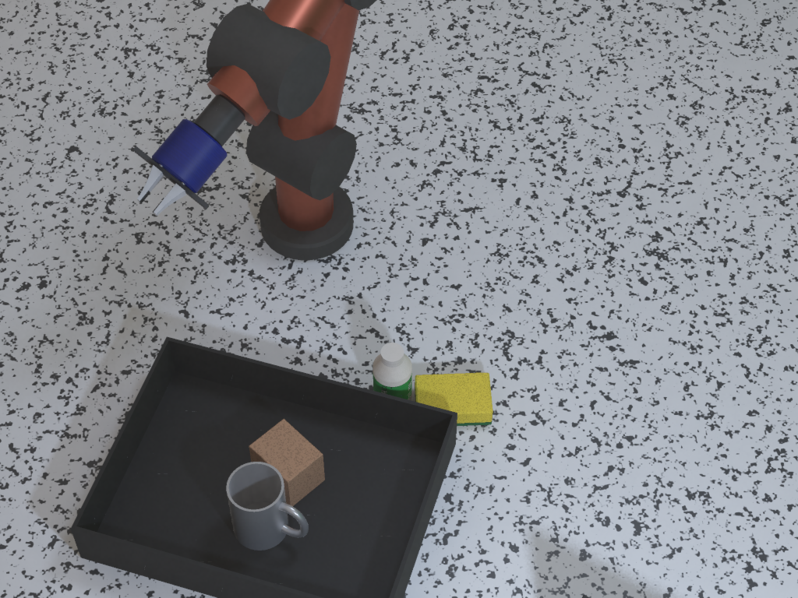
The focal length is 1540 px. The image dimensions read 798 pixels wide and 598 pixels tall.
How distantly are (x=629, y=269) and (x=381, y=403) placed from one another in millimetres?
445

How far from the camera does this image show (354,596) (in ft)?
6.165

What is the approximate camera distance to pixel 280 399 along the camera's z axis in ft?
6.737

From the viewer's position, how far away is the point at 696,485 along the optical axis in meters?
1.977

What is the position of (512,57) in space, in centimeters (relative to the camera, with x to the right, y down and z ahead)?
(18.1, -38.7, 245.3)

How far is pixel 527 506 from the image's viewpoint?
1.959 metres

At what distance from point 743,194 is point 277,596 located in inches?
37.25

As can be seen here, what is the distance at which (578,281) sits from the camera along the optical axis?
217.8cm

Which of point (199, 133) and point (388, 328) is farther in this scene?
point (388, 328)

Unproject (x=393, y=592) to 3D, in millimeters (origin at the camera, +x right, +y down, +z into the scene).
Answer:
(-6, 346, 1803)

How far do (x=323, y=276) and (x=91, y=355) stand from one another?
342 mm

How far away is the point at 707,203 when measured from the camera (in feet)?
7.436

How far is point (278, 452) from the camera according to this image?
6.327 ft

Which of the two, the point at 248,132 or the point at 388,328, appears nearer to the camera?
the point at 388,328

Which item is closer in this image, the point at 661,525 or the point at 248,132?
the point at 661,525

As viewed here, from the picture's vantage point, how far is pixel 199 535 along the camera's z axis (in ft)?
6.332

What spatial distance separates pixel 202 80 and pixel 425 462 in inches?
30.79

